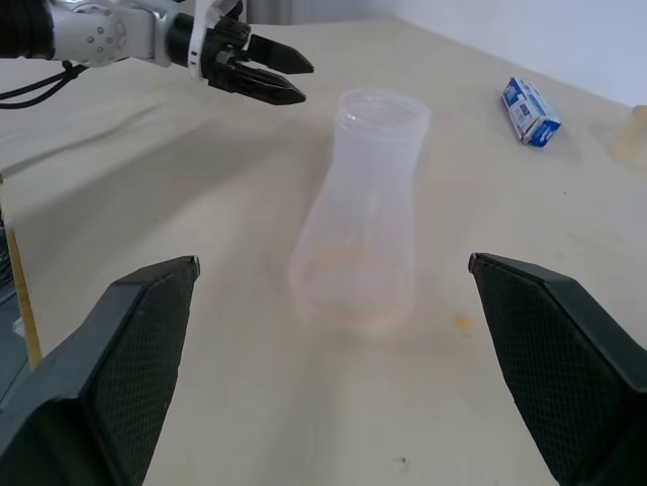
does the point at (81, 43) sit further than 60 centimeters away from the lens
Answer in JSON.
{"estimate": false}
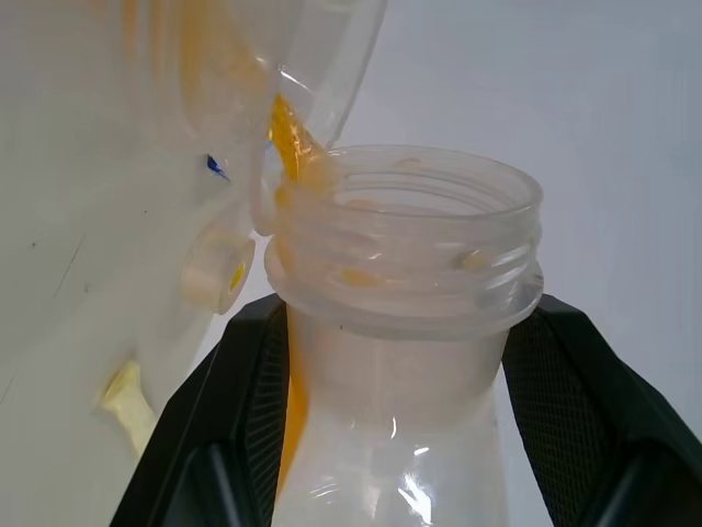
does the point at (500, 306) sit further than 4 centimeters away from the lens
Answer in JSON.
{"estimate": true}
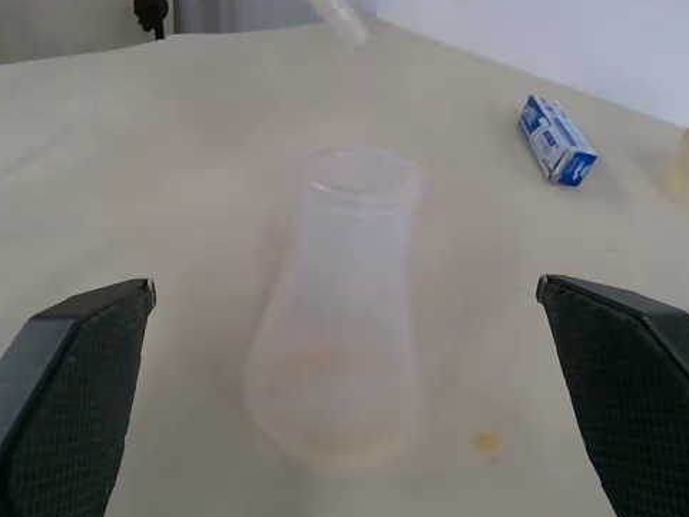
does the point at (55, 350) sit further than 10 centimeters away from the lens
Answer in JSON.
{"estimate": false}
